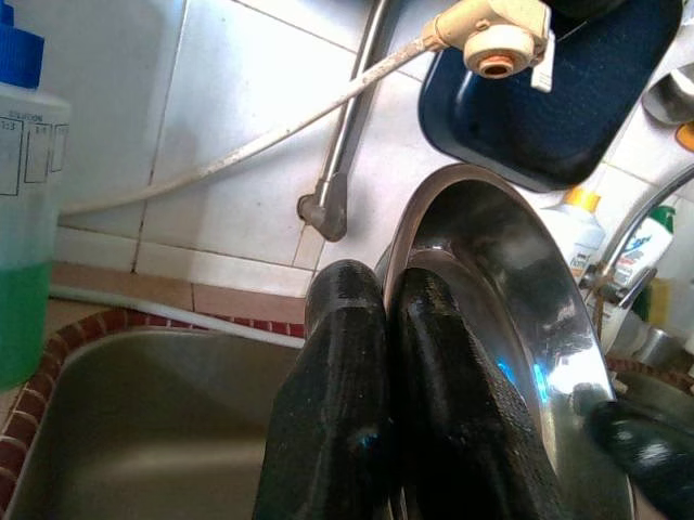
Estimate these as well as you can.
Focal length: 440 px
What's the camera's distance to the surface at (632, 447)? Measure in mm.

176 mm

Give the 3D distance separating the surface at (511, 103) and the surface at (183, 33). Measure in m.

0.330 m

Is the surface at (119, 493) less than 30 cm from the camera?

no

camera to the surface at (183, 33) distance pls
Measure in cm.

37.2 cm

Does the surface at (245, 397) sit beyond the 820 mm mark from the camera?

no

